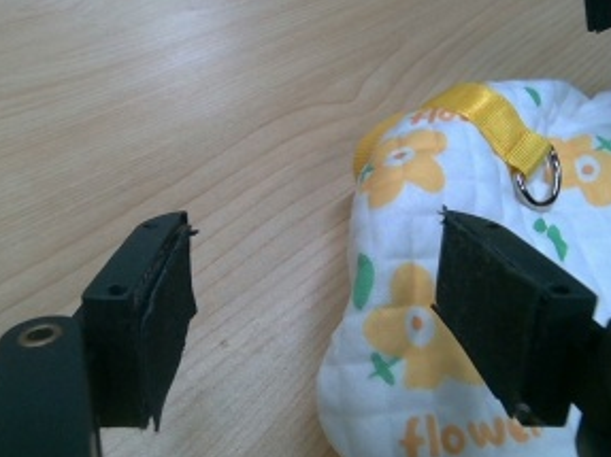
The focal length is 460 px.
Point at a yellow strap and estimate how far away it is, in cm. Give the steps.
Pixel: (469, 98)
Edges: (448, 91), (544, 158)
Size in the image = √((544 − 448)² + (158 − 91)²) = 117 px
True size ≈ 3.7 cm
Distance from the camera = focal length × true size ÷ size in the image = 460 × 3.7 ÷ 117 = 14.5 cm
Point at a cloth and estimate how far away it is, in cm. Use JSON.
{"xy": [414, 417], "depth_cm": 10.3}
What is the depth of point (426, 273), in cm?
11.6
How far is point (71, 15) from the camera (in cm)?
24.9
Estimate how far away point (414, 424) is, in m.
0.103
